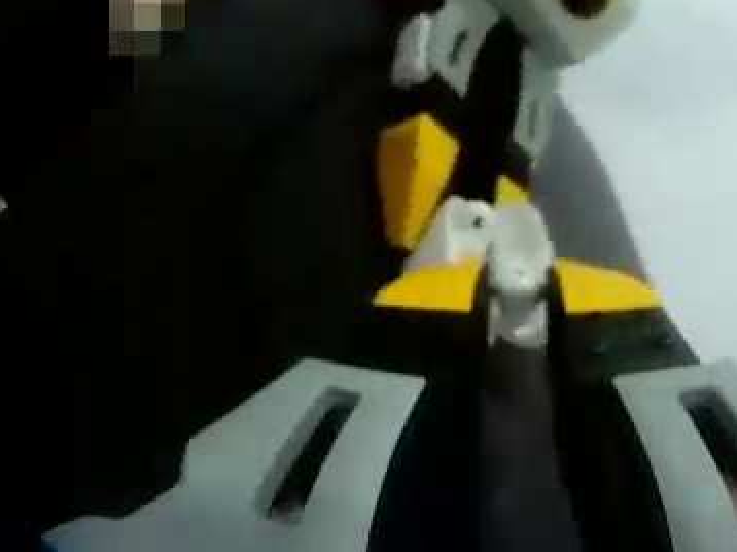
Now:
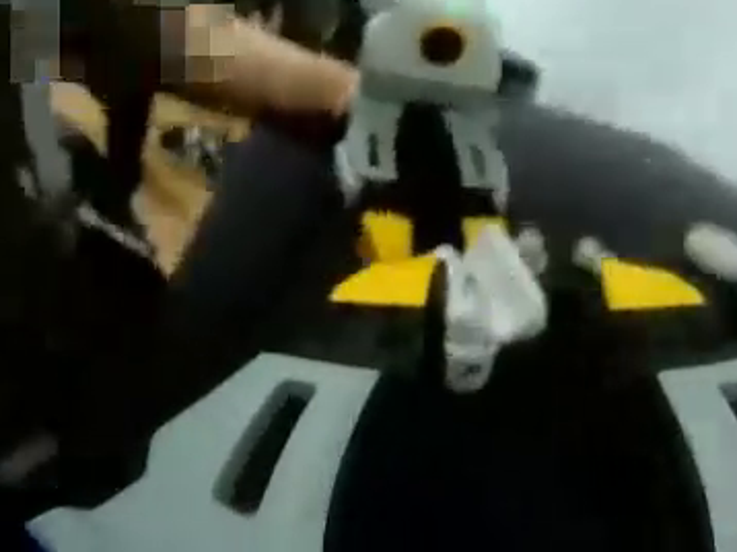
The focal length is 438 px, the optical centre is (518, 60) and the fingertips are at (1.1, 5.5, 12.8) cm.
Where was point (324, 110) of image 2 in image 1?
out of view
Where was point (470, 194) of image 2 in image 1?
[515, 151]
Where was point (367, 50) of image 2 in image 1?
out of view
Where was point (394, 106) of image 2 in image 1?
[495, 15]
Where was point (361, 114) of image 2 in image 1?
[460, 1]
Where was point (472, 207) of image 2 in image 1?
[511, 166]
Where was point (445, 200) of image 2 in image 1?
[492, 144]
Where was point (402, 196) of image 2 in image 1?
[459, 115]
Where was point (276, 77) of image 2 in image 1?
out of view
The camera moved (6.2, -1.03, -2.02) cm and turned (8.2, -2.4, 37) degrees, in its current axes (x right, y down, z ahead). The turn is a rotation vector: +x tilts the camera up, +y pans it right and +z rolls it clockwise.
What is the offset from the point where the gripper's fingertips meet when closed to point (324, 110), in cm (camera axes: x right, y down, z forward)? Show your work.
In image 1: out of view, so can't triangulate
Depth by eye ≈ 30.2 cm
Right of the camera ≈ -14.4 cm
Down from the camera ≈ 3.7 cm
From the fingertips = (right, down, depth) − fingertips = (-14.4, 3.7, 30.2) − (1.1, 5.5, 12.8) = (-15.5, -1.8, 17.4) cm
If I closed now, would that point be between the fingertips? no
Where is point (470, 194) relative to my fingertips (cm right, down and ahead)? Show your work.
In image 1: (515, 151)
Lens distortion: small
With the camera's turn undone = (515, 151) rotated by (-8.2, 2.4, -37) degrees = (610, 192)
Disparity in x = 610 − 470 = 140 px
Pixels from centre = 610 − 518 = 92 px
Depth = (focal length × move right − pixels from centre × move ahead) / disparity = (438 × 6.2 − 92 × (-2.02)) / 140 = (2715.6 − (-185.84)) / 140 = 2901.44 / 140 = 20.7 cm
Right of the camera ≈ -2.4 cm
Down from the camera ≈ 6.6 cm
From the fingertips = (right, down, depth) − fingertips = (-2.4, 6.6, 20.7) − (1.1, 5.5, 12.8) = (-3.5, 1.1, 7.9) cm
If I closed now, would that point be between the fingertips? no
